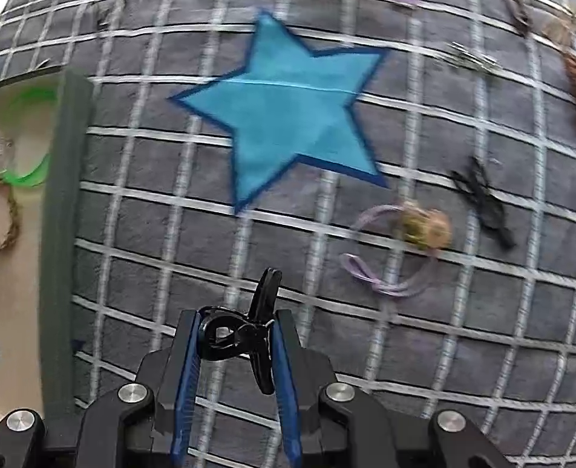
**Question:** how far is it point (105, 3) to point (109, 373)
a. 29cm
b. 14cm
**Answer:** a.

**Question:** How big is the depth gap between point (105, 3) and point (398, 66)?
a. 2cm
b. 5cm
c. 3cm
d. 1cm
**Answer:** c.

**Question:** What's nearer the camera in this picture, point (313, 208) or point (168, 387)?
a. point (313, 208)
b. point (168, 387)
**Answer:** b.

**Question:** How far into the scene is point (158, 274), counting from the camera?
a. 22cm
b. 36cm
**Answer:** a.

**Question:** Point (491, 83) is how far from the camera?
a. 88cm
b. 19cm
c. 9cm
d. 41cm
**Answer:** b.

